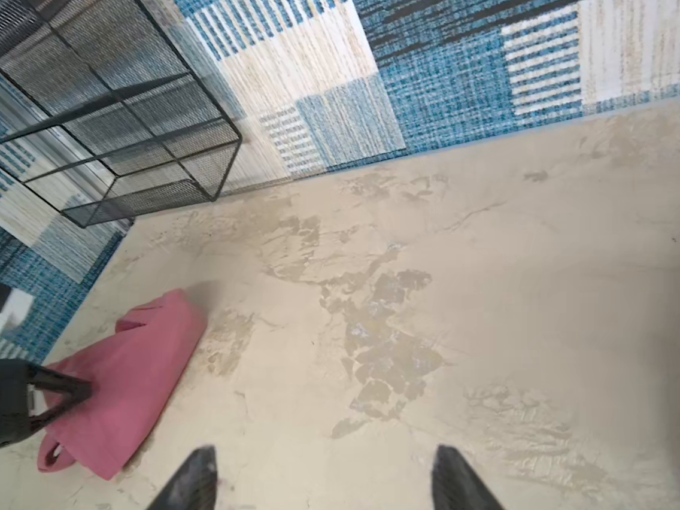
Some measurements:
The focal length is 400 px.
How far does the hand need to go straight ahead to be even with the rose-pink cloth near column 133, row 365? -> 292 mm
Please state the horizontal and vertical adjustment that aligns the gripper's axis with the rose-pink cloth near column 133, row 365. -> left by 212 mm; down by 233 mm
